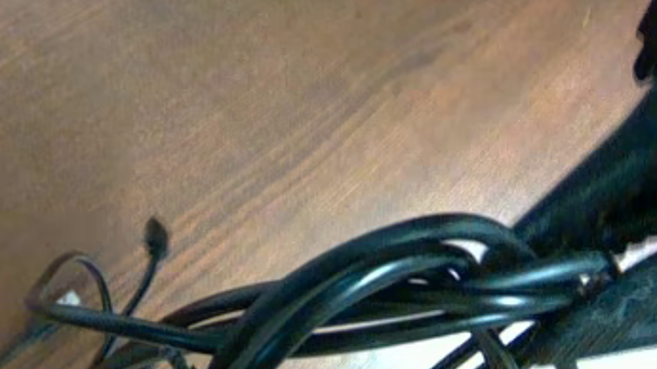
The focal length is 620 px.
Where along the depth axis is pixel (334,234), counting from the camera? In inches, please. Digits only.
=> 15.8
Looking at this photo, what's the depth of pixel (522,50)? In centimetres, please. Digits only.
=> 51.9
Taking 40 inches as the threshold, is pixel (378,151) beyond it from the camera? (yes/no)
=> No
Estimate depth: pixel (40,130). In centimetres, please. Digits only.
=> 35.4
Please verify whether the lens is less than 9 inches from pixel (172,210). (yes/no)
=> No
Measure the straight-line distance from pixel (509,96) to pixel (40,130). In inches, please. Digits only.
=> 13.4
